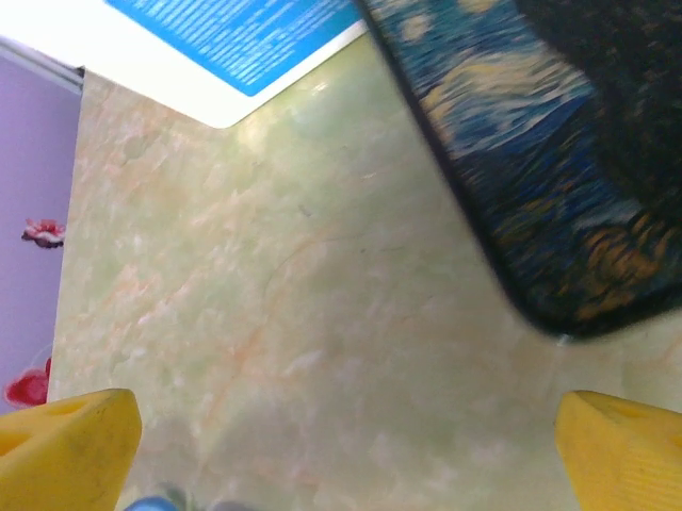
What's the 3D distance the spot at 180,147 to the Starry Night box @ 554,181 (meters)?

~0.316 m

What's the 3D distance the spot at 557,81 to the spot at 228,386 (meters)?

~0.234 m

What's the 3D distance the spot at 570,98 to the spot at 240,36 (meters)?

~0.184 m

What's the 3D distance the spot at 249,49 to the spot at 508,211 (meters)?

~0.193 m

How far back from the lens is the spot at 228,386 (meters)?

~0.258 m

